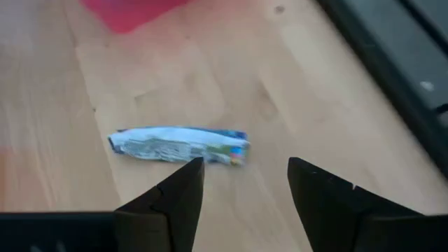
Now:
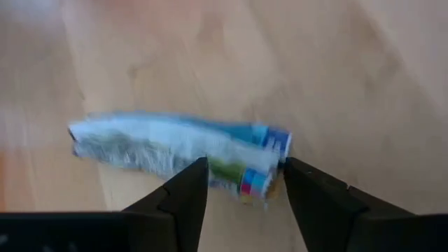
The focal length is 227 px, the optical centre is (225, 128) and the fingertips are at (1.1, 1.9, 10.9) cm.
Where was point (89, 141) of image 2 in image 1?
[129, 144]
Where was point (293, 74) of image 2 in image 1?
[232, 106]
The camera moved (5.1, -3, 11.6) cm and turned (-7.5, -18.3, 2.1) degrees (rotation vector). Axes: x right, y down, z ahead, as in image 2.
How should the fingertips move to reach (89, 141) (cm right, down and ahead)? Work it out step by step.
Same point in image 1: (129, 144)
Lens distortion: small
Corrected for the turn = (129, 144) rotated by (7.5, 18.3, -2.1) degrees = (207, 116)
Shift in x = 207 - 89 = 118 px
Pixels from centre = 207 - 225 = -18 px
Depth = (focal length × move right - pixels from centre × move ahead) / shift = (227 × 5.1 - (-18) × 11.6) / 118 = (1157.7 - (-208.8)) / 118 = 1366.5 / 118 = 11.6 cm
Right of the camera = (x - centre x) × depth / focal length = (89 - 225) × 11.6 / 227 = -6.9 cm
Down from the camera = (y - centre y) × depth / focal length = (141 - 128) × 11.6 / 227 = 0.7 cm
Offset = (right, down, depth) - fingertips = (-6.9, 0.7, 11.6) - (1.1, 1.9, 10.9) = (-8.0, -1.2, 0.7) cm
Between the fingers? no
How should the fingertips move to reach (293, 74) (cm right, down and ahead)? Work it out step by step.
Same point in image 1: (232, 106)
Lens distortion: small
Corrected for the turn = (232, 106) rotated by (7.5, 18.3, -2.1) degrees = (308, 71)
Shift in x = 308 - 293 = 15 px
Pixels from centre = 308 - 225 = 83 px
Depth = (focal length × move right - pixels from centre × move ahead) / shift = (227 × 5.1 - 83 × 11.6) / 15 = (1157.7 - 962.8) / 15 = 194.9 / 15 = 13.0 cm
Right of the camera = (x - centre x) × depth / focal length = (293 - 225) × 13.0 / 227 = 3.9 cm
Down from the camera = (y - centre y) × depth / focal length = (74 - 128) × 13.0 / 227 = -3.1 cm
Offset = (right, down, depth) - fingertips = (3.9, -3.1, 13.0) - (1.1, 1.9, 10.9) = (2.8, -5.0, 2.1) cm
Between the fingers? no
